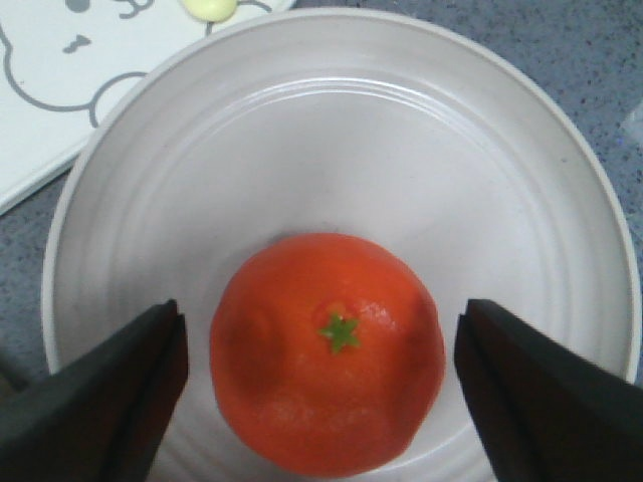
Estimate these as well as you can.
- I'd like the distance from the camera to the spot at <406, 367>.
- Approx. 12.8cm
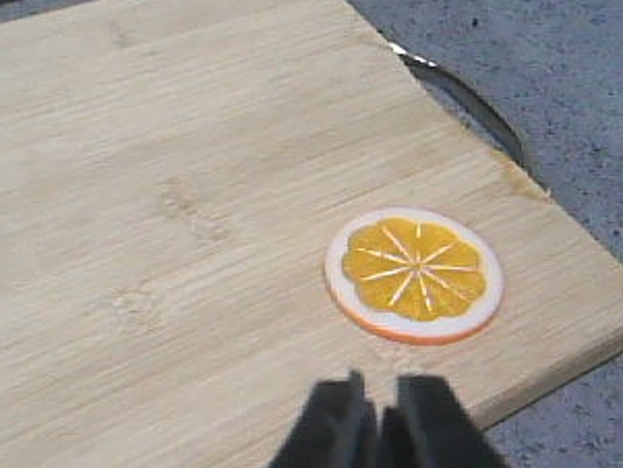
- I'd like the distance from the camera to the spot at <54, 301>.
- Approx. 31.2cm
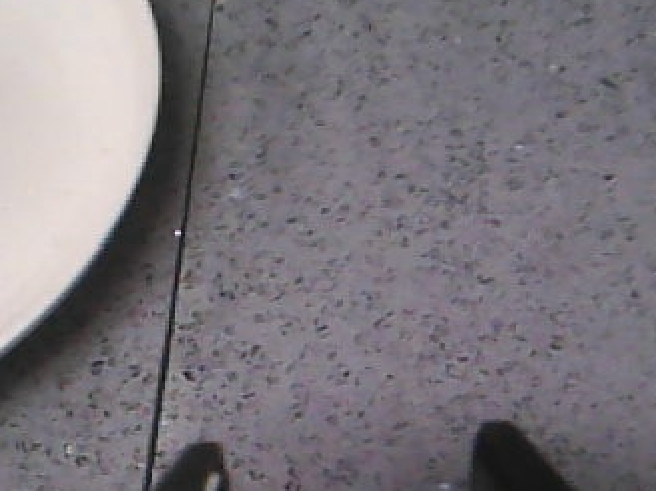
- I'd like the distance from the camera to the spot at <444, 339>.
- Approx. 26.3cm
